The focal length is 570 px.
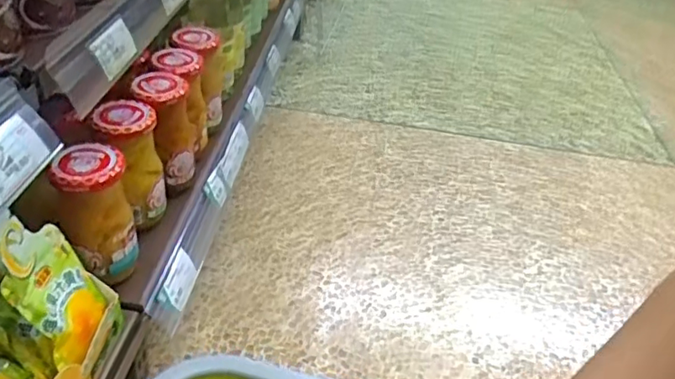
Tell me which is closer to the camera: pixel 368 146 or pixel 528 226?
pixel 528 226

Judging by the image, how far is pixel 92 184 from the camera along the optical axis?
450mm

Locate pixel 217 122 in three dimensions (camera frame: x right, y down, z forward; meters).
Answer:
(-0.160, -0.088, 0.752)

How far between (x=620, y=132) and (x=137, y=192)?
1.04m

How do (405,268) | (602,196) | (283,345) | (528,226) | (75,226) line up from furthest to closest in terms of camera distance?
(602,196), (528,226), (405,268), (283,345), (75,226)

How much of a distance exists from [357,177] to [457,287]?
0.29m

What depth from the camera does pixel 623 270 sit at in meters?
0.85

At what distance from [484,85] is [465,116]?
0.631 ft

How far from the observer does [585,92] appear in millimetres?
1369

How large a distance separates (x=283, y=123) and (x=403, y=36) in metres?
0.71

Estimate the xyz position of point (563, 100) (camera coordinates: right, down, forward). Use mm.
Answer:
(529, -209, 1325)

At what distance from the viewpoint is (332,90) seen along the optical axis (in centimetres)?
132.1

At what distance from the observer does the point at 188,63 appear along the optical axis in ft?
2.12

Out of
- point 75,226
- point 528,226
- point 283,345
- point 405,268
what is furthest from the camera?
point 528,226

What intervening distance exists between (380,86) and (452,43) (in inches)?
17.15

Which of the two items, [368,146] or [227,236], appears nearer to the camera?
[227,236]

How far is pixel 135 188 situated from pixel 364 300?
13.54 inches

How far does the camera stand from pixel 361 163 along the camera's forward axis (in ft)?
3.38

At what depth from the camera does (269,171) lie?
0.98 m

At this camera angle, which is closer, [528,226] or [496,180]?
[528,226]

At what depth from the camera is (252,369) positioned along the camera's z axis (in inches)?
15.58

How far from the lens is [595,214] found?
0.96 m

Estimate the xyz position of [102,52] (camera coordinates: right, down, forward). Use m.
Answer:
(-0.185, -0.108, 0.446)
